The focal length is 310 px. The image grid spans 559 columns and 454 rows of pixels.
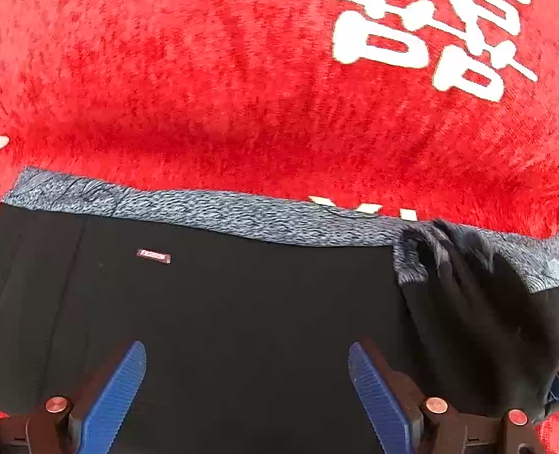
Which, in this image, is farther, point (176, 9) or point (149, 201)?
point (149, 201)

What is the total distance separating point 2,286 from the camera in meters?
0.18

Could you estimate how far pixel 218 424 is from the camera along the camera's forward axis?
166mm

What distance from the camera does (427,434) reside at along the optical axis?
6.3 centimetres

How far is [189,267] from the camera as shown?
8.69 inches

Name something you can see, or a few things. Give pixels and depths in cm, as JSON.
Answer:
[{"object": "small label", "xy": [153, 256], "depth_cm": 21.9}, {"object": "red plush cloth", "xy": [224, 82], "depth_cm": 20.5}, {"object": "blue-grey patterned waistband", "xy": [224, 212], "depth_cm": 25.0}, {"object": "black pants", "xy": [234, 327], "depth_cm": 20.3}]

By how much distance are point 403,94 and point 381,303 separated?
15.8 centimetres

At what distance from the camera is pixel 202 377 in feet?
0.59

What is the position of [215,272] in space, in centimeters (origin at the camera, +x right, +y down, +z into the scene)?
(-4.7, 3.3, 22.3)

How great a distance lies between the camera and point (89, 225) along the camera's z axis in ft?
0.73

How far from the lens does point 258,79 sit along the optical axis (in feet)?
0.67

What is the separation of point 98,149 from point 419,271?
31.0 cm

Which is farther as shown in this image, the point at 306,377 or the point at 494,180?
the point at 494,180

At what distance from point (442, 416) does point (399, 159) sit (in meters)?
0.23

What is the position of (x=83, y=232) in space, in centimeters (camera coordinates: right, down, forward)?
(-15.9, 0.1, 21.7)

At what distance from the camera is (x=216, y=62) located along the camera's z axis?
0.632 ft

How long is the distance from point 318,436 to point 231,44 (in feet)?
0.87

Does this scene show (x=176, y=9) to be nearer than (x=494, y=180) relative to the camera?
Yes
